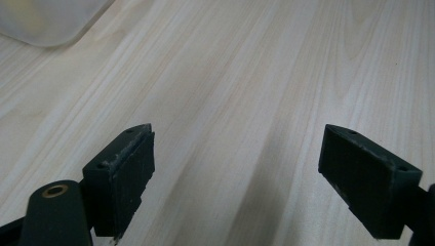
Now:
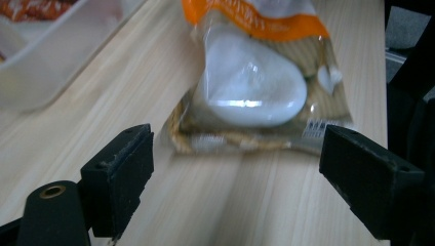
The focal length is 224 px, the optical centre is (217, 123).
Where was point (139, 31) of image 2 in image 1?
out of view
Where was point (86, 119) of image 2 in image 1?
[111, 58]
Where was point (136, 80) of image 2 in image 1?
[162, 22]
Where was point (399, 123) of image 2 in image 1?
out of view
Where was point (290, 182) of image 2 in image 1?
hidden
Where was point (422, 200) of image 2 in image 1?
on the gripper
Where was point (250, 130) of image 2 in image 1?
moved
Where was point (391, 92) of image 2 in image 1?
out of view
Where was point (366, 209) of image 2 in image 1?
on the gripper
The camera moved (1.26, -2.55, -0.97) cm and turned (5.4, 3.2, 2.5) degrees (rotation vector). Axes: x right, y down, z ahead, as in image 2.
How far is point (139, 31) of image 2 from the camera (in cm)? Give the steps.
In image 1: out of view, so can't triangulate
Depth by eye: about 22.5 cm
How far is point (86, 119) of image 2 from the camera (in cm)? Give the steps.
In image 1: (111, 58)
Lens distortion: small
Corrected for the turn = (111, 58) rotated by (-5.4, -3.2, -2.5) degrees = (95, 84)
Disparity in y = 84 - 119 = -35 px
Pixels from centre = 84 - 123 = -39 px
Depth = (focal length * move down - pixels from centre * move ahead) / disparity = (224 * (-2.55) - (-39) * (-0.97)) / (-35) = (-571.2 - 37.83) / (-35) = -609.03 / (-35) = 17.4 cm
